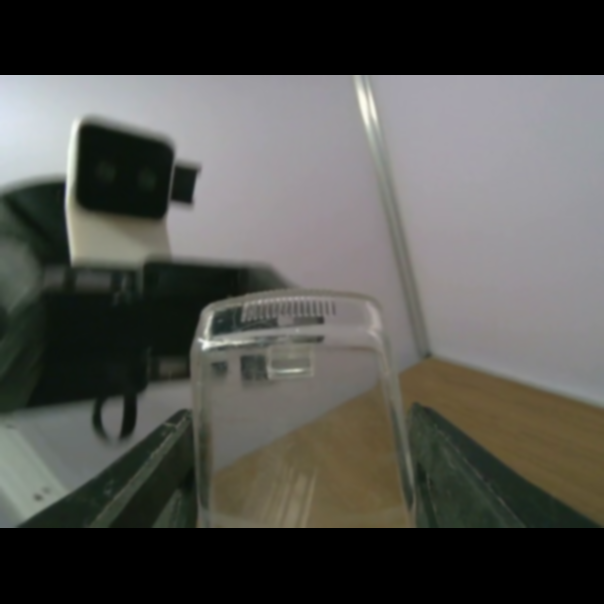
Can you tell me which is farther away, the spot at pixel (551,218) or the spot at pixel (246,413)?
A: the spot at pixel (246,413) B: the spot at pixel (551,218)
B
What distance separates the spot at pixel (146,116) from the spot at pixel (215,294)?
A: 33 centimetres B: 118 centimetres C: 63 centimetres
C
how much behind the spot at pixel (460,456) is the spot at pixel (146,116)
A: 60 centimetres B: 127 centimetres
A
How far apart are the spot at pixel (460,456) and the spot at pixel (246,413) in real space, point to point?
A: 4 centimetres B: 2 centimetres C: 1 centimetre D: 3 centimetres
A
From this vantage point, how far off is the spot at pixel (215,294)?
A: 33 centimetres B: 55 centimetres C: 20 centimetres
C
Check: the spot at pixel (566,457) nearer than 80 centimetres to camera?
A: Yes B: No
A
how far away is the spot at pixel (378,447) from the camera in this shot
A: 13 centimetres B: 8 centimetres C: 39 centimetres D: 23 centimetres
B
